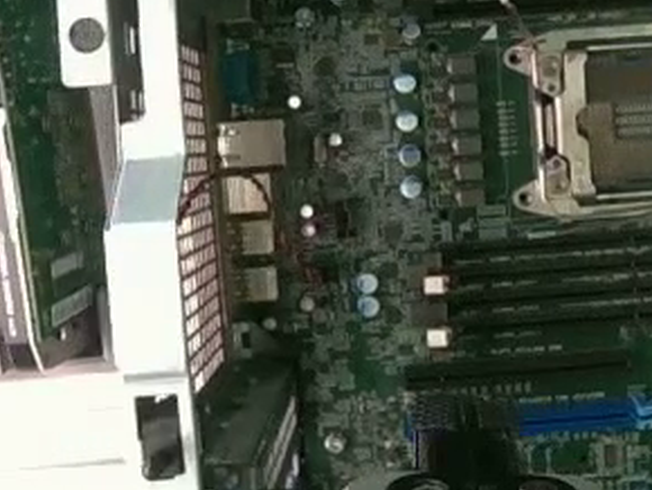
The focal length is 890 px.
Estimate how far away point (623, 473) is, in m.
0.358
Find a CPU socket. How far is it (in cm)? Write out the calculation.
Location: (639, 104)
Edge pixels: (630, 25), (641, 211)
Size in pixels = sqrt((641 - 630)^2 + (211 - 25)^2) = 186 px
Actual size: about 7.4 cm
Depth = focal length * actual size / size in pixels = 890 * 7.4 / 186 = 35.4 cm
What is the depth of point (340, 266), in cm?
35.4
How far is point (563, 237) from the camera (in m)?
0.352
